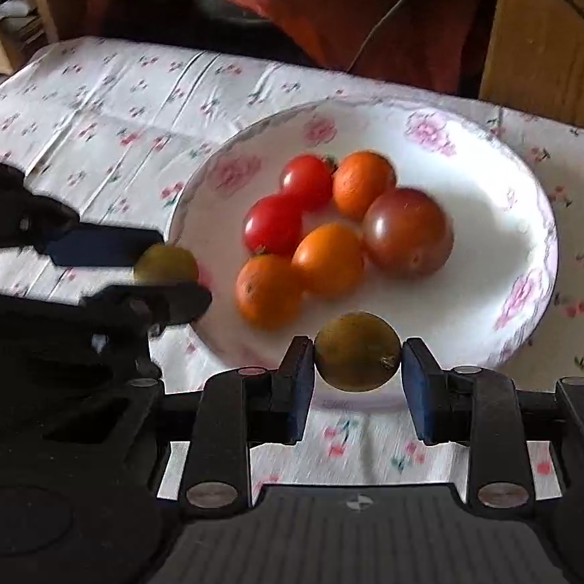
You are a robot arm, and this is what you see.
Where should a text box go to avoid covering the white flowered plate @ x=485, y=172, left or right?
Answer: Left
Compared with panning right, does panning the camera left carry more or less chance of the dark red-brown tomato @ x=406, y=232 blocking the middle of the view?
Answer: Less
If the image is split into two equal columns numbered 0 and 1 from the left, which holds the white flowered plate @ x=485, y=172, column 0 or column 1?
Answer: Column 1
